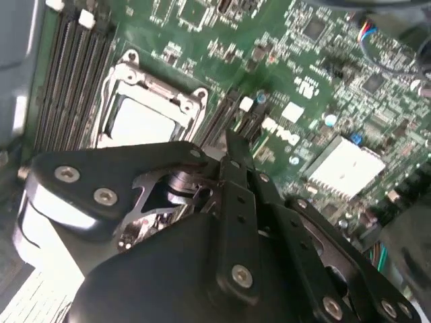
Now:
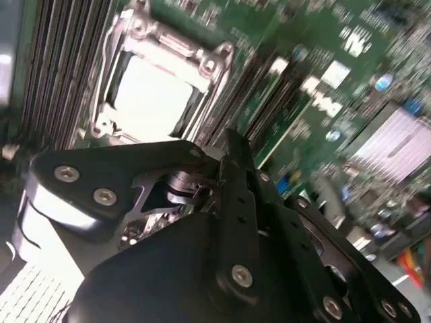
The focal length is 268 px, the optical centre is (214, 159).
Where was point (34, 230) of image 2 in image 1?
on the gripper
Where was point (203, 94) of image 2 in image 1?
[184, 128]
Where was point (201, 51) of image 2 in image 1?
[181, 95]
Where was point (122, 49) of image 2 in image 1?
[117, 92]
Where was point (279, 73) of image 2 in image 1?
[246, 111]
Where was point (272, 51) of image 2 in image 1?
[239, 95]
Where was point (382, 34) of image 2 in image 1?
[328, 82]
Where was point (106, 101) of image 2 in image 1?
[104, 132]
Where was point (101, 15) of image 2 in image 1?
[99, 67]
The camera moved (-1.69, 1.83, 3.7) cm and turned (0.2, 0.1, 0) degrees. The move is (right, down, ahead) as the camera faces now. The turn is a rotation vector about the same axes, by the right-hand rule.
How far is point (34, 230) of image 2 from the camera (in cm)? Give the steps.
Same point in image 1: it moves with the camera, so can't triangulate
Depth by eye ~ 7.4 cm
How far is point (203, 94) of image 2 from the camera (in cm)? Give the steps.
Same point in image 1: (184, 128)
Lens distortion: small
Corrected for the turn = (184, 128) rotated by (-0.2, -0.1, 0) degrees = (184, 129)
Disparity in y = 129 - 94 = 35 px
Pixels from centre = 129 - 159 = -30 px
Depth = (focal length * move down - pixels from centre * move ahead) / disparity = (268 * 1.83 - (-30) * 3.7) / 35 = (490.44 - (-111)) / 35 = 601.44 / 35 = 17.2 cm
